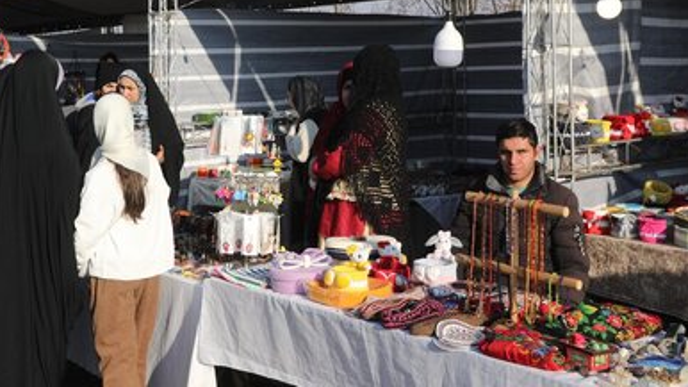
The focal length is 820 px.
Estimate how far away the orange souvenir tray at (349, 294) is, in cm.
278.5
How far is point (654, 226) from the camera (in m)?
3.729
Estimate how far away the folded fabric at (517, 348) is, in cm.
218.6
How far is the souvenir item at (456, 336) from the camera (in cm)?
235.9
